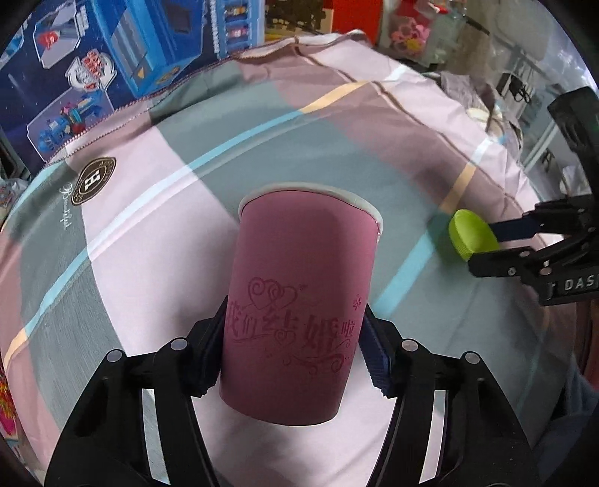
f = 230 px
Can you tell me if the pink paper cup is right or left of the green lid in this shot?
left
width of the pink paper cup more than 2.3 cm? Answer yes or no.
Yes.
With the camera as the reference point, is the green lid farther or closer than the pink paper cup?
farther
